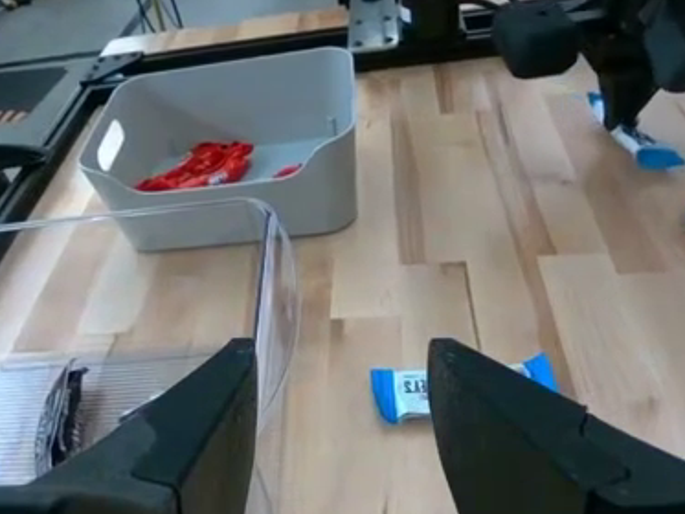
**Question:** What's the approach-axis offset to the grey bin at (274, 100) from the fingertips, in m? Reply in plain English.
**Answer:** For the fingertips to be even with the grey bin, the arm must advance 0.414 meters.

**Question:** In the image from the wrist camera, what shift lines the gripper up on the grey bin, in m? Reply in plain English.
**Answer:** The planar move that aligns the end effector with the grey bin is 0.025 meters left and 0.011 meters up.

